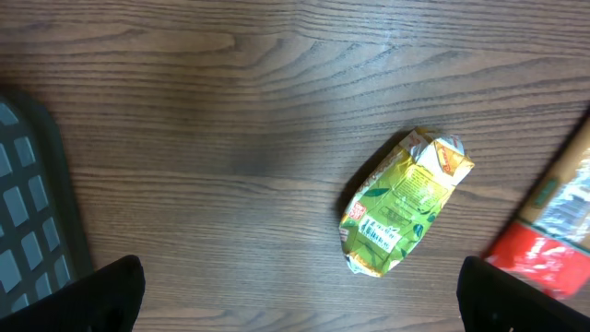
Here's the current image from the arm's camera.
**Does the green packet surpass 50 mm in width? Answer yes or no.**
yes

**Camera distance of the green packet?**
245 mm

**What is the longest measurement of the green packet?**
142 mm

